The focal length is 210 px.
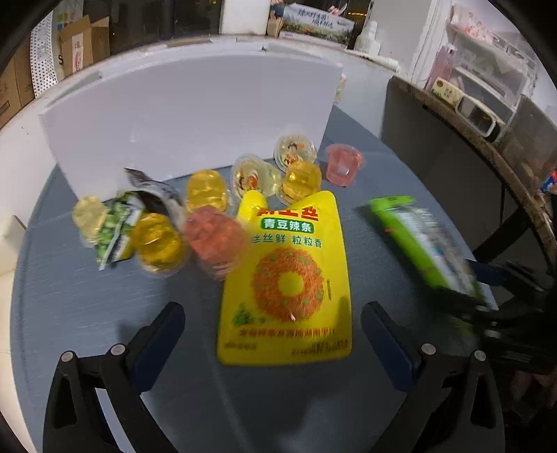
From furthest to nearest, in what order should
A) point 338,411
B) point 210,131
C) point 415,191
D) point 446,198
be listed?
point 446,198 → point 415,191 → point 210,131 → point 338,411

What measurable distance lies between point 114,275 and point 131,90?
0.474 ft

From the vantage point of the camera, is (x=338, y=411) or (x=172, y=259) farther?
(x=172, y=259)

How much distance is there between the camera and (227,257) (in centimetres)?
13.7

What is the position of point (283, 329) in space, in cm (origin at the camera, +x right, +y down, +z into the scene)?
(0.5, 5.4, 12.3)

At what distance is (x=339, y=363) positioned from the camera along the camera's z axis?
0.400 feet

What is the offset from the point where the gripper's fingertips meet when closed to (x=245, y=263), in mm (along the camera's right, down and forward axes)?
(-19, -20, 6)

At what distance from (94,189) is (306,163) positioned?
0.707 ft

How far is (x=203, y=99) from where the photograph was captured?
142 millimetres

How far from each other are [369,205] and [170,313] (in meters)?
0.21

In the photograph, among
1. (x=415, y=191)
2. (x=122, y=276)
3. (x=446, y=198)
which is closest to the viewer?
(x=122, y=276)

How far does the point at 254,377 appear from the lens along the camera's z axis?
0.366 ft

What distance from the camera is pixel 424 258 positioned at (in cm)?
14.2

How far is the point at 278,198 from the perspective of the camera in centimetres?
19.3

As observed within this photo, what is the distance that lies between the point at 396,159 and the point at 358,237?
0.674 feet

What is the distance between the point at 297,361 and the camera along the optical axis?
11.8 centimetres

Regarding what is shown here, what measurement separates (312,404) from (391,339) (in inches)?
2.87

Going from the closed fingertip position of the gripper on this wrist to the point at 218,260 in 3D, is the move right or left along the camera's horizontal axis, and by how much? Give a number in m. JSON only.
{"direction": "left", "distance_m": 0.036}

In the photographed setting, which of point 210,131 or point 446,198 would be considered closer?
point 210,131

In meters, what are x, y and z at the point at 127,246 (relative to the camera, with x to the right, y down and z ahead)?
(-0.109, 0.004, 0.132)

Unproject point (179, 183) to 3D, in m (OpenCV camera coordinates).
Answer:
(-0.095, -0.058, 0.192)

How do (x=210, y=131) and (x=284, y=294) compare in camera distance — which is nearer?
(x=284, y=294)

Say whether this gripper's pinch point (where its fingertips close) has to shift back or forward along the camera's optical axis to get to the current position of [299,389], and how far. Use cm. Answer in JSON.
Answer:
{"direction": "back", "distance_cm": 2.1}

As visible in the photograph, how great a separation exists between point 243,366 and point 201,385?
30 millimetres

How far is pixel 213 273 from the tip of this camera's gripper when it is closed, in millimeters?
48

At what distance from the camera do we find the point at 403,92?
47.5 centimetres

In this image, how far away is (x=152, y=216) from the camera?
0.429ft
